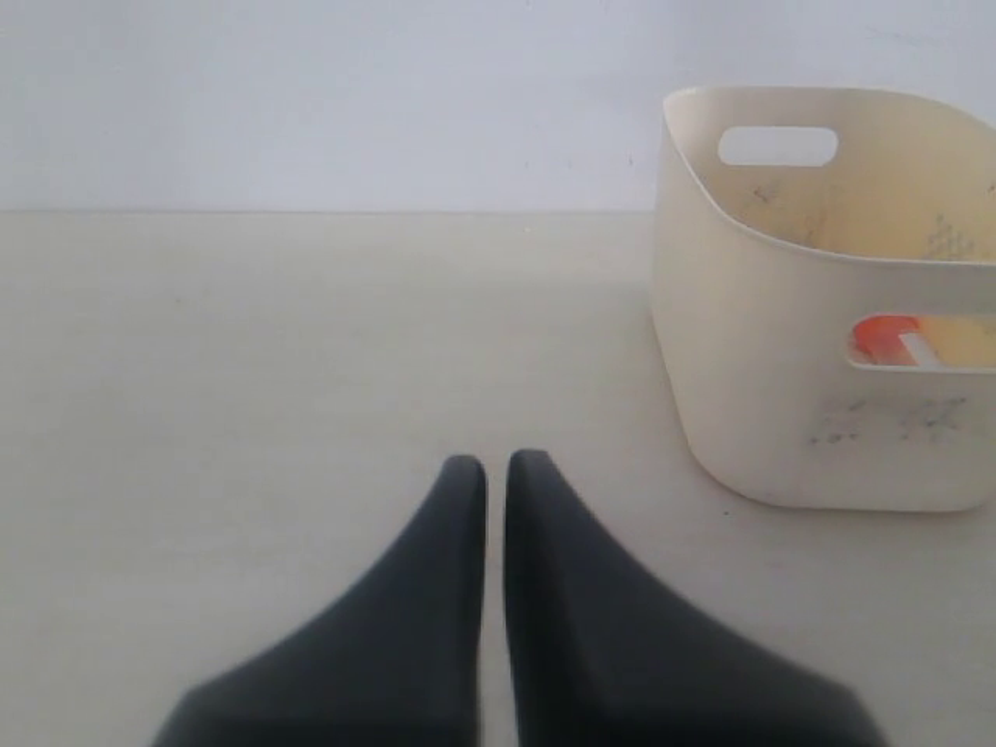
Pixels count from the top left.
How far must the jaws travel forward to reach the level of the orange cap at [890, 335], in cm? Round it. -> 34 cm
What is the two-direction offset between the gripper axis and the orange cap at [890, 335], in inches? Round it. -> right: 9 in, down: 4 in
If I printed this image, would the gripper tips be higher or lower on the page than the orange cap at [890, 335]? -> lower
